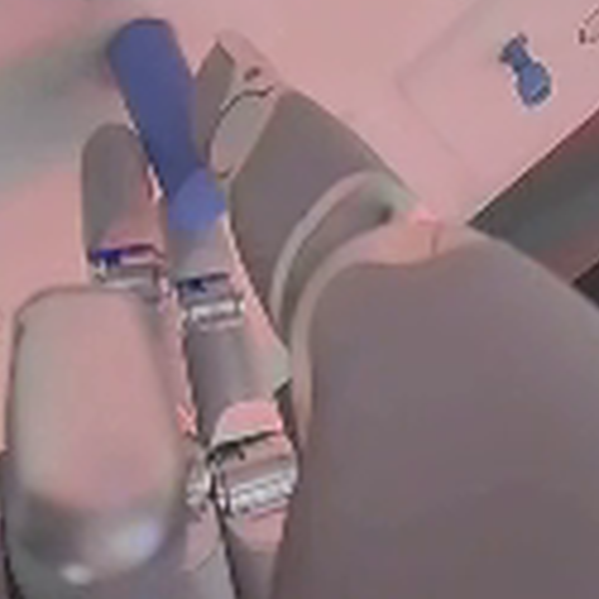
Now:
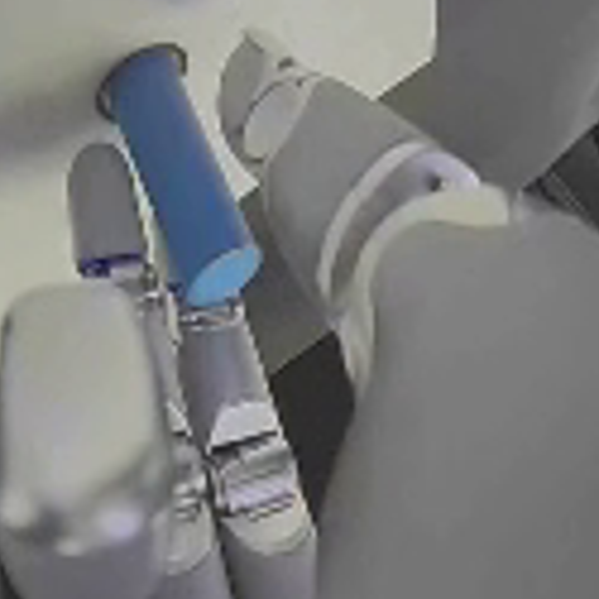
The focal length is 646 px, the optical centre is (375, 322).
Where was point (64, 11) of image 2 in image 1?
out of view
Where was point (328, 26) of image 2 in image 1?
out of view
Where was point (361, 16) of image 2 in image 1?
out of view
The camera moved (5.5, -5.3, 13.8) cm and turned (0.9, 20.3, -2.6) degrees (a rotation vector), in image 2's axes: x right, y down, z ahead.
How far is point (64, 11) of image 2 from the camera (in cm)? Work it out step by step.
In image 1: out of view, so can't triangulate
Depth ≈ 10.7 cm
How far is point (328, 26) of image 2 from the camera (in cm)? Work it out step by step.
In image 1: out of view, so can't triangulate
Depth ≈ 17.7 cm
